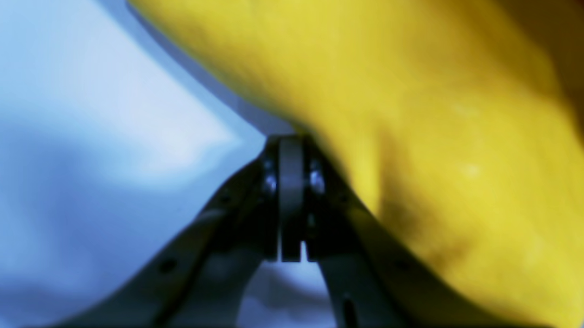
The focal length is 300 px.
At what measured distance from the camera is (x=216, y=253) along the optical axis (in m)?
0.068

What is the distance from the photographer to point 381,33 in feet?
0.338

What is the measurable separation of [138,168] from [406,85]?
0.377ft

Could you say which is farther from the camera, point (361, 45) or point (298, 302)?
point (298, 302)

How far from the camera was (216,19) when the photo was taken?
0.099m

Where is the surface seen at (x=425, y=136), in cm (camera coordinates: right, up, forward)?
(4.7, 1.0, 10.4)

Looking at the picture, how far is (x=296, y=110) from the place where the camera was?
0.107 meters

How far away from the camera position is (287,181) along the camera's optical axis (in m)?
0.094

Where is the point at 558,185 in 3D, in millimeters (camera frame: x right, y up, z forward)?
(100, -8, 111)

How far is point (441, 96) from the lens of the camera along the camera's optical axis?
0.106m

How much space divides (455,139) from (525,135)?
2.9cm

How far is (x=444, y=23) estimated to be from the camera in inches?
4.22

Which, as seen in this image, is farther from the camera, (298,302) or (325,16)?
(298,302)

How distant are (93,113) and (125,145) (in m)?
0.020

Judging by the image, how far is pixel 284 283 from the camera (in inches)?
5.48

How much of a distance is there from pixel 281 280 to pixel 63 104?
12.6cm

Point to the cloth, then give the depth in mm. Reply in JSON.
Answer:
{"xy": [421, 120], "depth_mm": 105}
